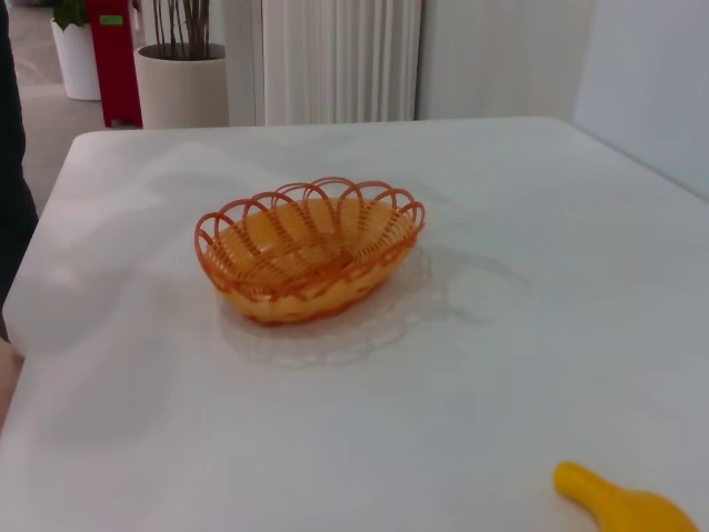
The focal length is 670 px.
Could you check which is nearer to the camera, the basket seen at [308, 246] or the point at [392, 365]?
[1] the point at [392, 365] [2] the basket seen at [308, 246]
[1]
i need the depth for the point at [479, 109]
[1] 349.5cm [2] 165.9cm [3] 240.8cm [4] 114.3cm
[4]
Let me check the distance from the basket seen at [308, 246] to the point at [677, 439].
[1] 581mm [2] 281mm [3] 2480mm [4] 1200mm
[2]
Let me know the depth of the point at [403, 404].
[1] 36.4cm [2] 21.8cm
[1]
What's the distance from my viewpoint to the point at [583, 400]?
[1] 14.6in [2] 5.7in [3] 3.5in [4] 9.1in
[1]
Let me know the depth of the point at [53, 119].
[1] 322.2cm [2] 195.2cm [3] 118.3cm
[1]
